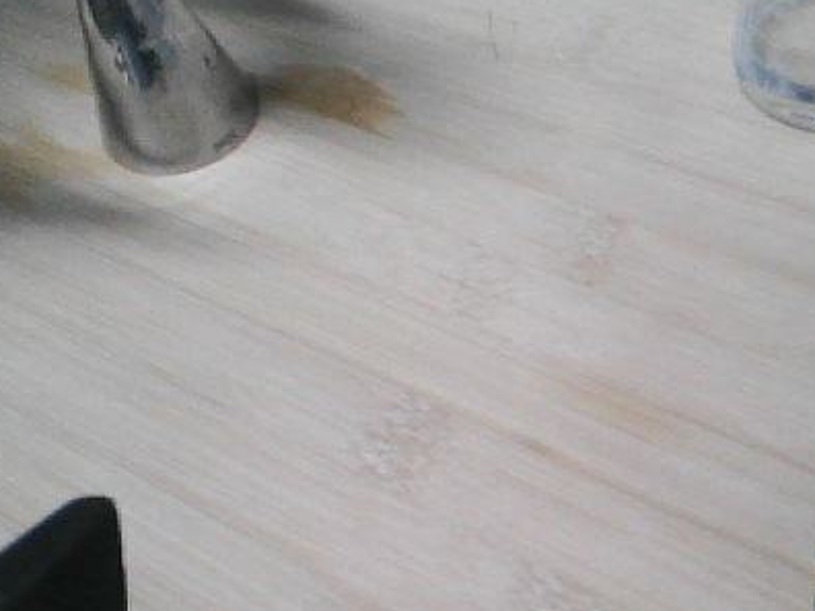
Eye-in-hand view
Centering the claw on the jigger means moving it 0.07 metres left and 0.03 metres up.
